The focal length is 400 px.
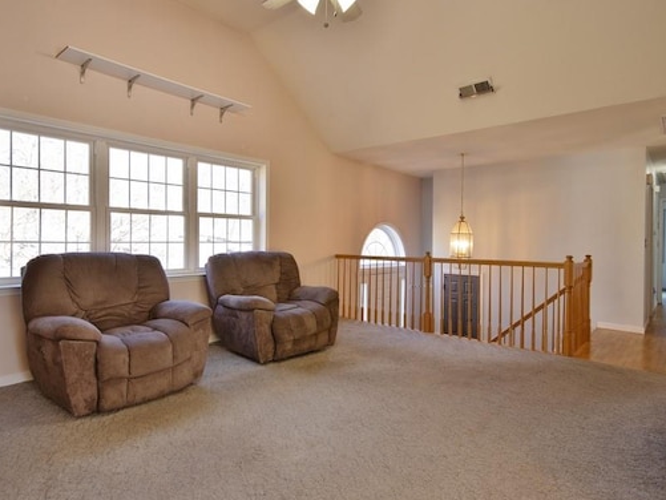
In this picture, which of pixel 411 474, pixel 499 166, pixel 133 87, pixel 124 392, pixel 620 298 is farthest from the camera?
pixel 499 166

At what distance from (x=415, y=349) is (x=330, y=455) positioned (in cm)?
223

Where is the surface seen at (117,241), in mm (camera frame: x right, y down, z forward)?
(-2067, -84, 3670)

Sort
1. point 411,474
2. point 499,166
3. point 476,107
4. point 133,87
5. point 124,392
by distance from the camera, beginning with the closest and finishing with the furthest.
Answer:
point 411,474 < point 124,392 < point 133,87 < point 476,107 < point 499,166

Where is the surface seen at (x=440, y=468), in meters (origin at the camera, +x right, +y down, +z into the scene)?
(0.54, 1.10, 2.08)

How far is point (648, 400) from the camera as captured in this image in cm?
308

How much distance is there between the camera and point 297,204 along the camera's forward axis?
536 centimetres

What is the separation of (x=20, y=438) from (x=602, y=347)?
17.5 ft

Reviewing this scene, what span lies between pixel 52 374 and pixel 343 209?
4.42 metres

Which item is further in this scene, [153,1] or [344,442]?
[153,1]

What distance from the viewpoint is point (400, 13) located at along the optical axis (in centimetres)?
377

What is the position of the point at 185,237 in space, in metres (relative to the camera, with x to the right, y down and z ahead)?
(-1.60, -0.14, 4.19)

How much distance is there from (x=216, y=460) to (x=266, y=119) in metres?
3.96

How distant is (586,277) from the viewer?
4.73 m

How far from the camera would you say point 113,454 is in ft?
6.77

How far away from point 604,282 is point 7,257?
6.89 meters

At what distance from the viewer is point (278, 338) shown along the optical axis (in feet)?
11.9

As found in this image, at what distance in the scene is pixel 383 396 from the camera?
2.96 meters

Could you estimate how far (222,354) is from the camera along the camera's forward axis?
390 centimetres

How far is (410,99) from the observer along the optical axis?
4531mm

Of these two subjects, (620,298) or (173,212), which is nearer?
(173,212)

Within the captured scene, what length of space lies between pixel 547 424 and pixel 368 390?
1161 mm

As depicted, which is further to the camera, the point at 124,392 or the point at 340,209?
the point at 340,209
